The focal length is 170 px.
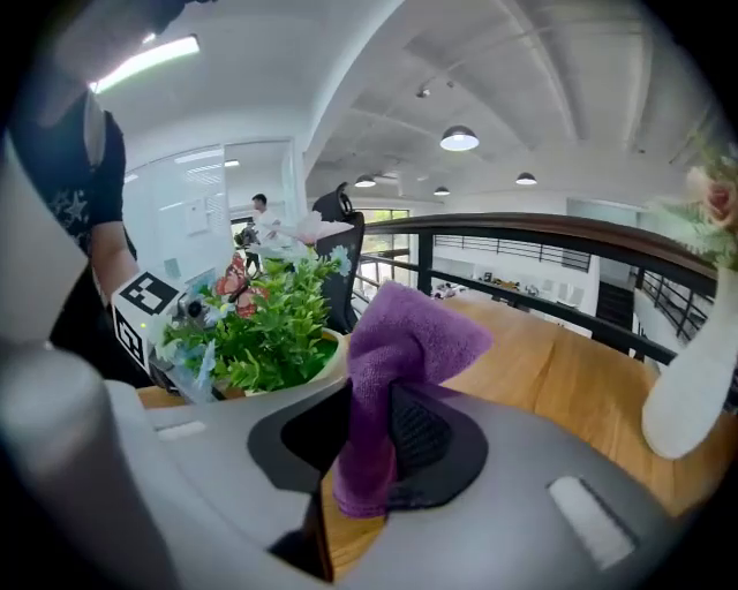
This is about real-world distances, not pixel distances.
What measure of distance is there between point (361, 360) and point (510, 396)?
0.669ft

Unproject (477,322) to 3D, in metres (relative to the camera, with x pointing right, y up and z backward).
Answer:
(0.216, -0.064, -0.325)

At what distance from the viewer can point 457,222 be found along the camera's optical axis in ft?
1.800

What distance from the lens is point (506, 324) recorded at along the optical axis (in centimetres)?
30.4

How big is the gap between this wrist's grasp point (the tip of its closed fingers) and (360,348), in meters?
0.018

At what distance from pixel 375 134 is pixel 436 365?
4.851m

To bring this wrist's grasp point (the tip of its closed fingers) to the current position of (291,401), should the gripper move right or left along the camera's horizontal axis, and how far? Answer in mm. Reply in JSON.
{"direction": "left", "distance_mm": 29}

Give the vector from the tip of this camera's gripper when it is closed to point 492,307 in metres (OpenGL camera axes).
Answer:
(0.302, 0.013, -0.273)

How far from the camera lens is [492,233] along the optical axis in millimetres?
454

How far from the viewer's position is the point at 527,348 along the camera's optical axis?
229 mm

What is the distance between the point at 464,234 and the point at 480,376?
0.502 m

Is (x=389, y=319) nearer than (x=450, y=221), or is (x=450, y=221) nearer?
(x=389, y=319)

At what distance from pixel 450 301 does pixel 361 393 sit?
397 mm

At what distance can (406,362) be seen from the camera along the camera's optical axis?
0.320 ft

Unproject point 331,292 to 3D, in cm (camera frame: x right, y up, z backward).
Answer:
(-21.0, -0.6, -86.3)

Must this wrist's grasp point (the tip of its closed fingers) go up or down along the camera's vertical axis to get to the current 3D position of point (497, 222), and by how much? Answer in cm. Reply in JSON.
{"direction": "up", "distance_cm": 25.1}

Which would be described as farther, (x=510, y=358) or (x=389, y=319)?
(x=510, y=358)

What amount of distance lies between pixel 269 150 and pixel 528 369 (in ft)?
10.640

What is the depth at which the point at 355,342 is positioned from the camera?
106mm

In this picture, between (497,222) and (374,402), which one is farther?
(497,222)

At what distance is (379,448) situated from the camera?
88mm

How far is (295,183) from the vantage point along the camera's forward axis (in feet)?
6.667

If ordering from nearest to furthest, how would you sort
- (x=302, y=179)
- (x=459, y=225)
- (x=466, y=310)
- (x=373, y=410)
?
(x=373, y=410), (x=466, y=310), (x=459, y=225), (x=302, y=179)

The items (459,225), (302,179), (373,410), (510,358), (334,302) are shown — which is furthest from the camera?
(302,179)

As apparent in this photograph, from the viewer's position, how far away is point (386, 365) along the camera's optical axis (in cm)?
9.6

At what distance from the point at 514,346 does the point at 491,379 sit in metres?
0.099

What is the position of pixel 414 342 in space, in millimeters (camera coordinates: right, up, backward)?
(25, -31, -100)
